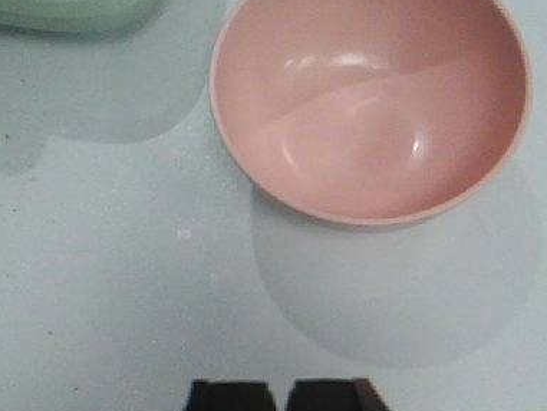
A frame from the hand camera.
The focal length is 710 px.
The distance between the lens and the point at x=112, y=190 is 35 cm.
The distance between the lens and the empty pink bowl at x=373, y=81 is 35 cm.
The distance between the lens and the point at x=158, y=92 is 37 cm.
The distance between the lens and the point at x=223, y=375 is 32 cm.
The distance between the lens and the point at x=13, y=134 is 37 cm.
The distance between the lens and the point at x=485, y=168 is 29 cm.
The z-distance from the camera to the point at x=378, y=321 is 32 cm.
